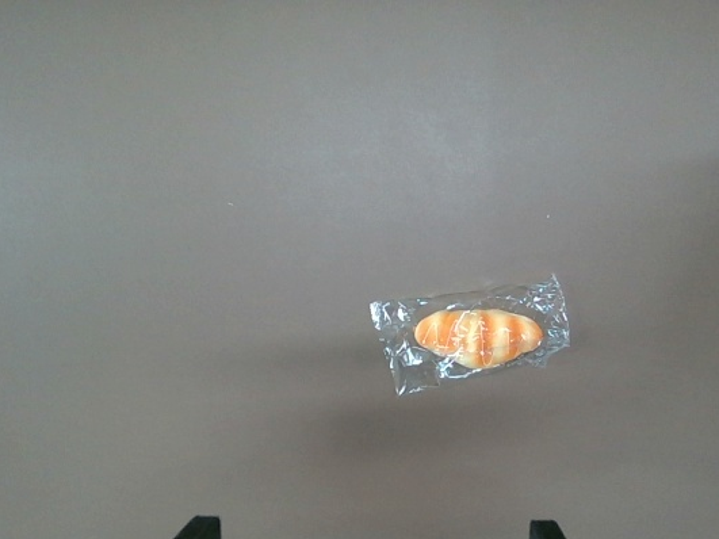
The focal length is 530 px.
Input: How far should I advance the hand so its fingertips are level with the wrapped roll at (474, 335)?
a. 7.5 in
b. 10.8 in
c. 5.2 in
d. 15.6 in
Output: d
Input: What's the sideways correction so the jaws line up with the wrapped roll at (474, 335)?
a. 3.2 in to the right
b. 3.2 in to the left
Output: a
